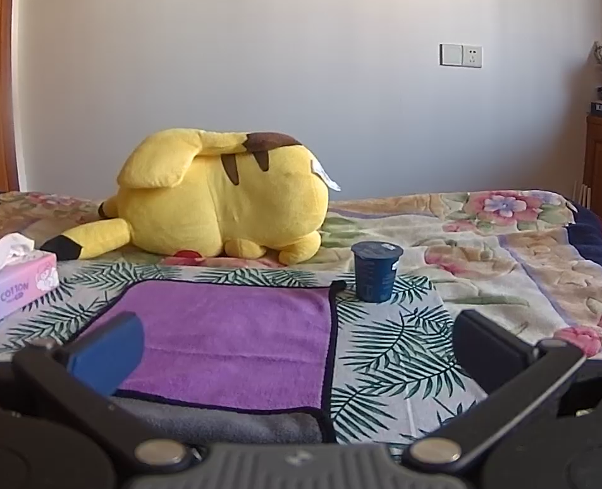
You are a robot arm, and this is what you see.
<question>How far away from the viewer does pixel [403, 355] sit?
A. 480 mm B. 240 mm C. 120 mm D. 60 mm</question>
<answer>A</answer>
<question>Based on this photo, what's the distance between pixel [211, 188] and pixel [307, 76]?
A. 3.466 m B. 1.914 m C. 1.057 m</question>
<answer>C</answer>
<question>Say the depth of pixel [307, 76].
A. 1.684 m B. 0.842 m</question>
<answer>A</answer>
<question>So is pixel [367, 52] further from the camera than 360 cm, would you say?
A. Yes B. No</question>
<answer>B</answer>
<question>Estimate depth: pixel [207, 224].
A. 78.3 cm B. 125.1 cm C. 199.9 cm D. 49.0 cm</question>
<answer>A</answer>
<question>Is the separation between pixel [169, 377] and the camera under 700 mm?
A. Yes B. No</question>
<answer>A</answer>
